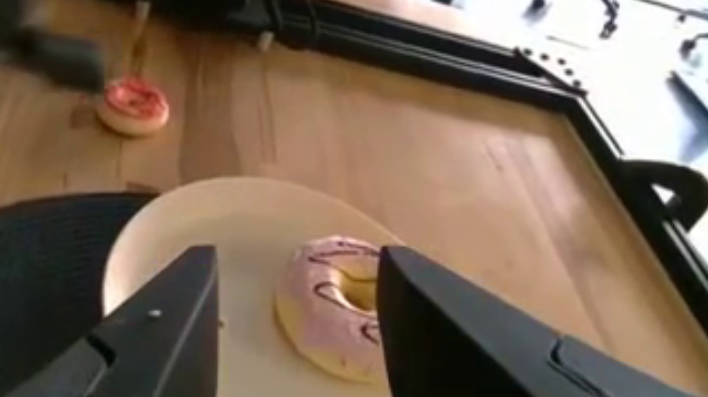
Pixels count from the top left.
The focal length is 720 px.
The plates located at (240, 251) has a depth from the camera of 0.416m.
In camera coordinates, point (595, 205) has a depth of 0.631m.
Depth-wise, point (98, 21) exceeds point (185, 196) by 0.151m.
